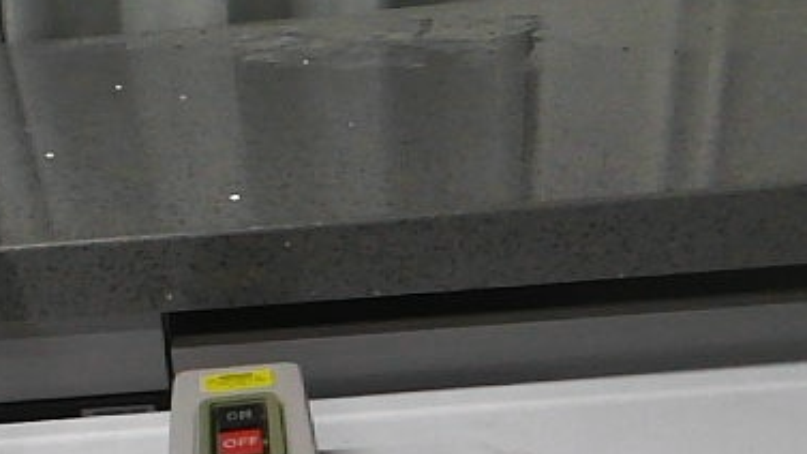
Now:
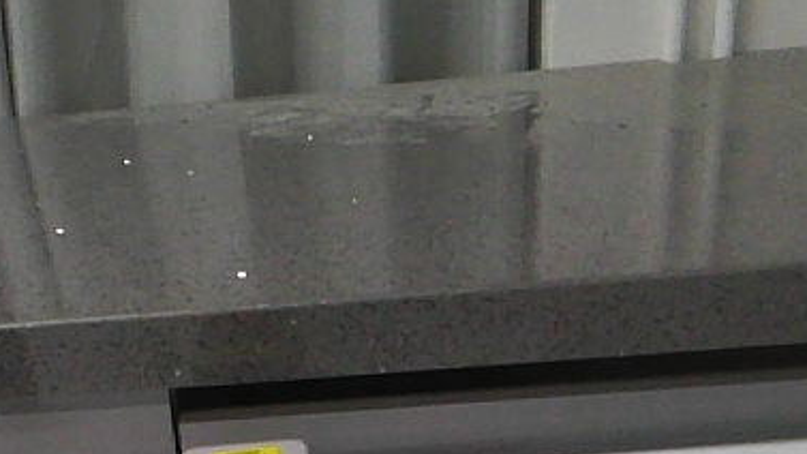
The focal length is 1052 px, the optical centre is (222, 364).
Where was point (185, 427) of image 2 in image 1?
[177, 351]
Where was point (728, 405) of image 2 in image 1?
[727, 328]
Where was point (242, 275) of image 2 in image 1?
[236, 197]
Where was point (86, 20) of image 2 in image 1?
out of view
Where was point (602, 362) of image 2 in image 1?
[601, 285]
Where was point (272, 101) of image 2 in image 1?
[268, 26]
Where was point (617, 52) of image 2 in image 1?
out of view
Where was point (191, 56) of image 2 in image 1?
out of view
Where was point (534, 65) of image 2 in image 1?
out of view
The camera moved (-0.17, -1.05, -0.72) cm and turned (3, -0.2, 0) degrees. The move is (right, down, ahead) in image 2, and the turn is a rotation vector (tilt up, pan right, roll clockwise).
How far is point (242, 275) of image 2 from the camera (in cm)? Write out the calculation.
In image 1: (236, 197)
Lens distortion: small
Without the rotation = (236, 197) rotated by (-3, 0.2, 0) degrees = (240, 253)
Shift in y = 253 - 275 = -22 px
Pixels from centre = 253 - 364 = -111 px
Depth = (focal length · move down - pixels from centre · move ahead) / shift = (1052 · (-1.05) - (-111) · (-0.72)) / (-22) = (-1104.6 - 79.92) / (-22) = -1184.52 / (-22) = 53.8 cm
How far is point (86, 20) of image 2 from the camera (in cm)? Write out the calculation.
In image 1: out of view, so can't triangulate
Depth by eye ≈ 111.2 cm
